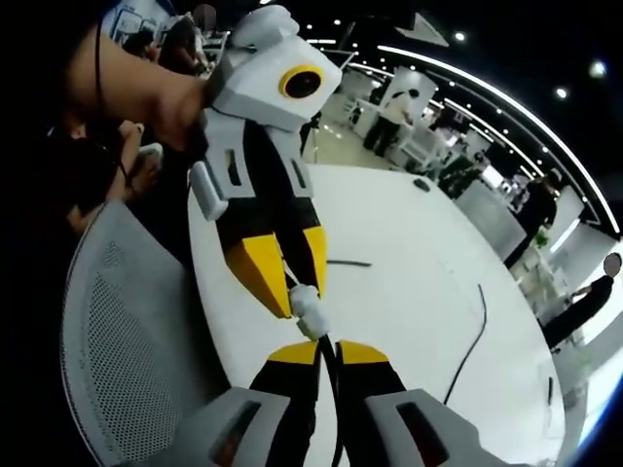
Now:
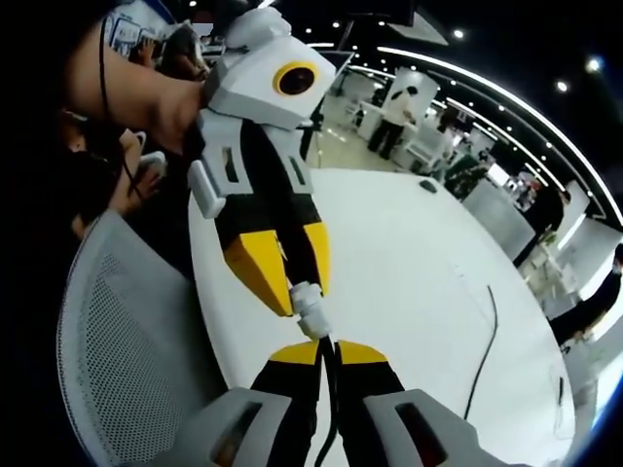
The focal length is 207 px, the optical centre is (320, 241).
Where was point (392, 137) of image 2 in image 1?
[388, 135]
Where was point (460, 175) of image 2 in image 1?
[454, 175]
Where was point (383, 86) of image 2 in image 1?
[381, 84]
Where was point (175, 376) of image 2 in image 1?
[176, 366]
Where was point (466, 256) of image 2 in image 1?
[458, 255]
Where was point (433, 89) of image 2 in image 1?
[431, 89]
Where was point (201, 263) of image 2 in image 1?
[200, 255]
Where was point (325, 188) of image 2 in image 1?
[322, 185]
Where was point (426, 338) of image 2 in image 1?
[417, 332]
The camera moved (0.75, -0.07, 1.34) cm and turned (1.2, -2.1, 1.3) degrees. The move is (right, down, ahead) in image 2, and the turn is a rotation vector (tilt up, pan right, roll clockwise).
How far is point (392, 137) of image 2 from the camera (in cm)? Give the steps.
In image 1: (388, 135)
Lens distortion: too large to triangulate
Depth by eye: about 316.0 cm
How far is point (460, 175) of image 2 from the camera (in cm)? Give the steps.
In image 1: (454, 175)
Lens distortion: too large to triangulate
Depth by eye: about 206.2 cm
